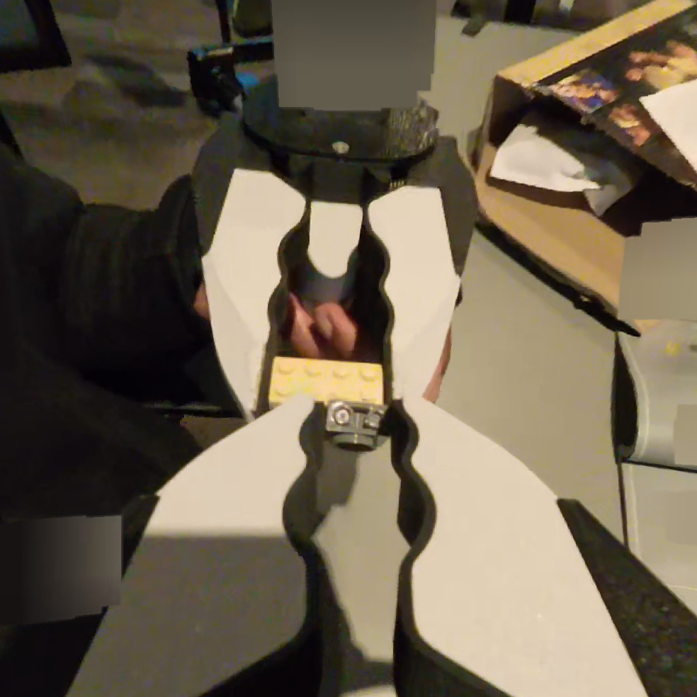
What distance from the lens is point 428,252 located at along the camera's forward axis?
193 millimetres

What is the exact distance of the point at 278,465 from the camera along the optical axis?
99 millimetres

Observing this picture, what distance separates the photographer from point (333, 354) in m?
0.251

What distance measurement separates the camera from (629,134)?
518 mm

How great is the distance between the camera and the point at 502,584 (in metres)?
0.074

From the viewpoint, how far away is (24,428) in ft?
1.133

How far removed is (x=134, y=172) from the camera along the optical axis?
6.134 ft

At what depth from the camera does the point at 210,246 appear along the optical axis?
0.609 feet
